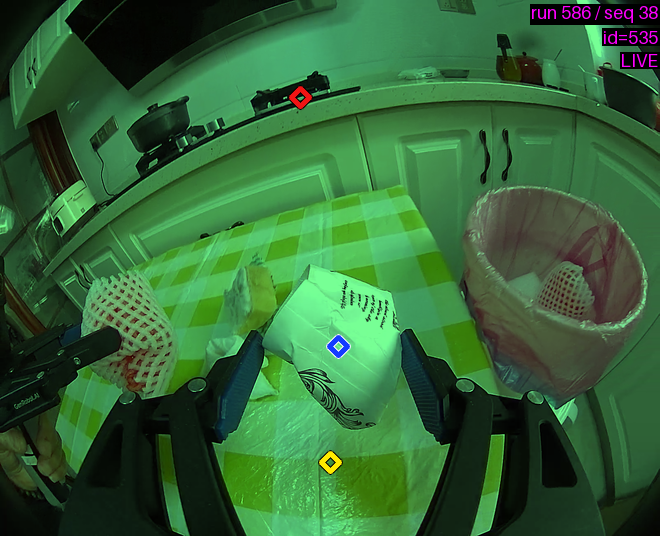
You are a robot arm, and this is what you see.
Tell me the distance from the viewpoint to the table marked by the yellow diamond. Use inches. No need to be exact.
Close to 7 inches.

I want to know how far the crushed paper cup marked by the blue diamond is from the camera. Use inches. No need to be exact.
Close to 4 inches.

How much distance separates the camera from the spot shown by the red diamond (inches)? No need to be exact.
Somewhere near 21 inches.

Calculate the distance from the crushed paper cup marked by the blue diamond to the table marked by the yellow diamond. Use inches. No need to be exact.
They're about 6 inches apart.

